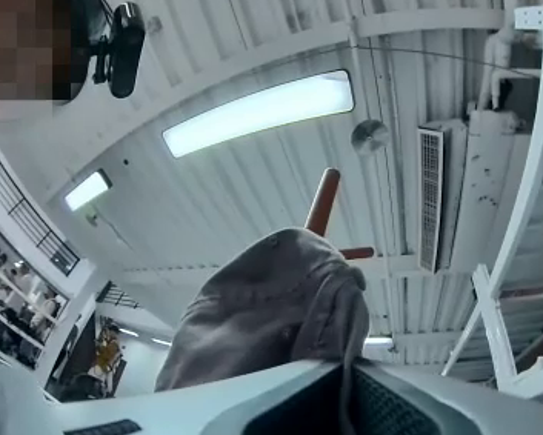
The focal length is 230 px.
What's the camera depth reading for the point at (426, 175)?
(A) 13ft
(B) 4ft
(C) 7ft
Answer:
(B)
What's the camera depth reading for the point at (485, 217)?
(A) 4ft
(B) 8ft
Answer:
(A)
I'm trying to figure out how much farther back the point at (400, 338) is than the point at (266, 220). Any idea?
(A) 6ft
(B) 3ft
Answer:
(B)
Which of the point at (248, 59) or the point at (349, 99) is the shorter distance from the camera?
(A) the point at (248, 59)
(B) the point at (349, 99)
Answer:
(B)
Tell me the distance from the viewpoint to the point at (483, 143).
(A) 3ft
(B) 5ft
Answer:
(A)
